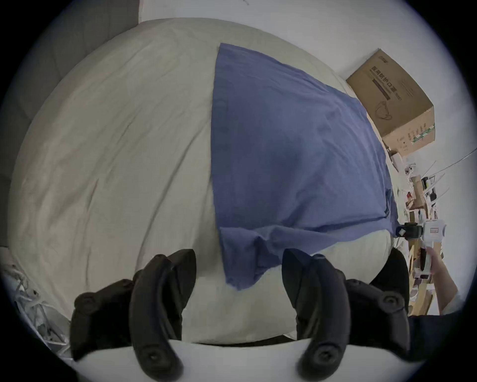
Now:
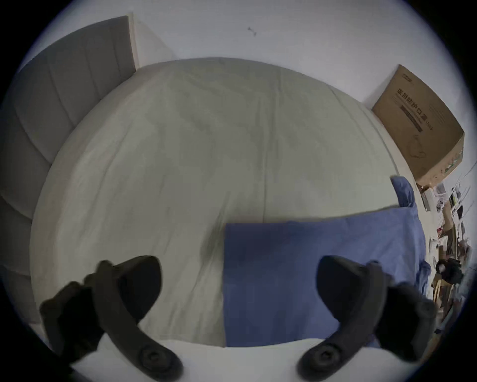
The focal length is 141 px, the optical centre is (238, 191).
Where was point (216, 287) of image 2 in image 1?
[206, 80]
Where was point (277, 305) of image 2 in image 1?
[244, 94]
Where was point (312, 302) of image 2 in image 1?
[270, 105]
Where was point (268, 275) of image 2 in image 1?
[237, 82]
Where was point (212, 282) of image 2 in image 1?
[204, 78]
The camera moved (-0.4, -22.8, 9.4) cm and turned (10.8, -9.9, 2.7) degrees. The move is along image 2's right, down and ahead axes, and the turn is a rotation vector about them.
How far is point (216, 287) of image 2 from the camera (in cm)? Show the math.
Match in image 1: (206, 80)
Lens distortion: too large to triangulate
Depth by eye ≈ 11.4 cm
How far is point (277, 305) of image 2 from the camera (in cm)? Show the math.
Match in image 1: (244, 94)
Lens distortion: too large to triangulate
Depth by eye ≈ 11.0 cm
